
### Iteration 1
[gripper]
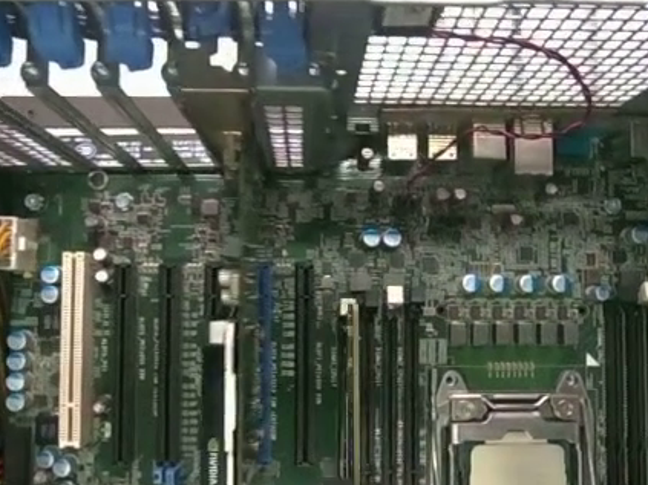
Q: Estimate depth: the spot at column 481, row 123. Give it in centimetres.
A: 26.3 centimetres.

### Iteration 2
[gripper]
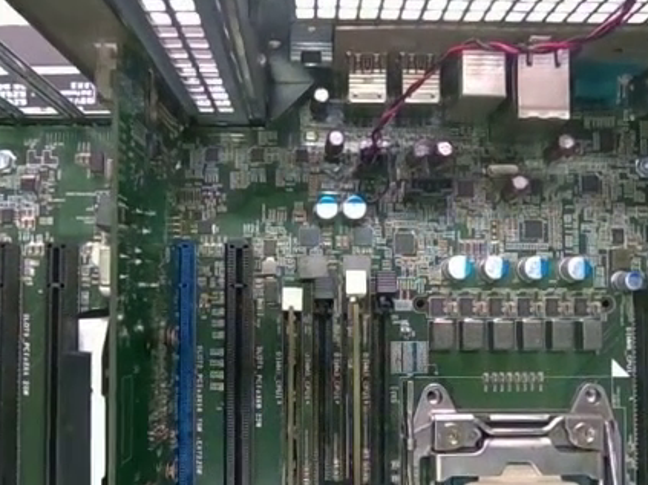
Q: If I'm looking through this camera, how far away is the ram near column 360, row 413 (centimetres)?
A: 20.7 centimetres.
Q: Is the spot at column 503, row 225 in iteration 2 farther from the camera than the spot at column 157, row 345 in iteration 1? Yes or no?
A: No.
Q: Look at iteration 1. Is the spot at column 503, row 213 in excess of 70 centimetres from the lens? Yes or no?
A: No.
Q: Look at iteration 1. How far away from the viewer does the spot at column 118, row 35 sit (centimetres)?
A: 16.3 centimetres.
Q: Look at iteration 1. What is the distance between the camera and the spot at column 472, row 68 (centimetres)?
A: 21.3 centimetres.
